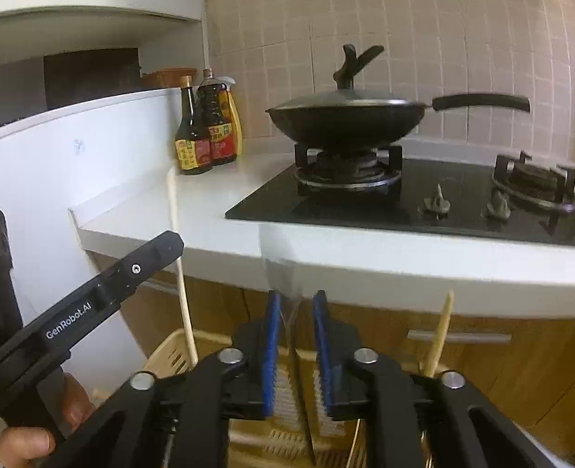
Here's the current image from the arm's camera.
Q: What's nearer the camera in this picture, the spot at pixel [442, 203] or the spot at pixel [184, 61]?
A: the spot at pixel [442, 203]
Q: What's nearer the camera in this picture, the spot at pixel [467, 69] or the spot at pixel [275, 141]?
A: the spot at pixel [467, 69]
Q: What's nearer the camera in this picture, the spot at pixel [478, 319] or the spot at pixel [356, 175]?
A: the spot at pixel [478, 319]
